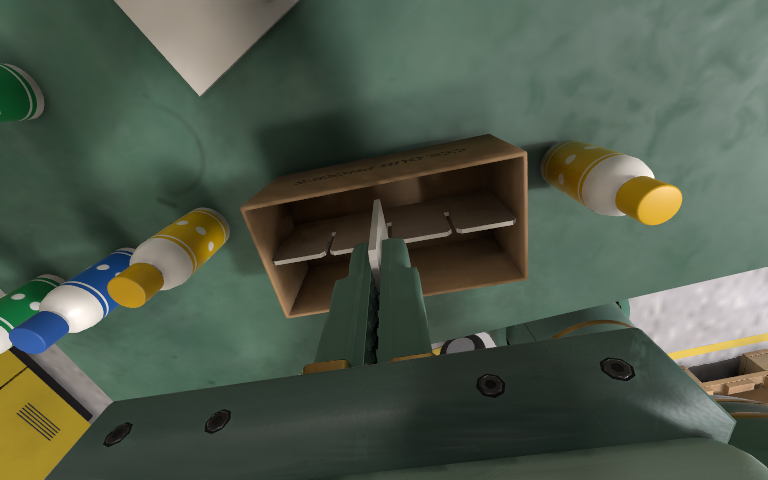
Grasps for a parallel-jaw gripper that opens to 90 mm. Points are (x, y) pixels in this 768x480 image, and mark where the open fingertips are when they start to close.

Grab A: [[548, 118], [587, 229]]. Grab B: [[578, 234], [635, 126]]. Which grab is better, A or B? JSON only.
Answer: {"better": "B", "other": "slips"}

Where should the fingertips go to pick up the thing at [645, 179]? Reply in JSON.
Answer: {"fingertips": [[586, 226], [649, 140]]}

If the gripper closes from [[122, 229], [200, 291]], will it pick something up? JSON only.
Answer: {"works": true}

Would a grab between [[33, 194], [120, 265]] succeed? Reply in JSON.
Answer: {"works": false, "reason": "finger_hits_object"}

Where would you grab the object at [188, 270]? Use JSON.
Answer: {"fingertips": [[125, 233], [194, 292]]}

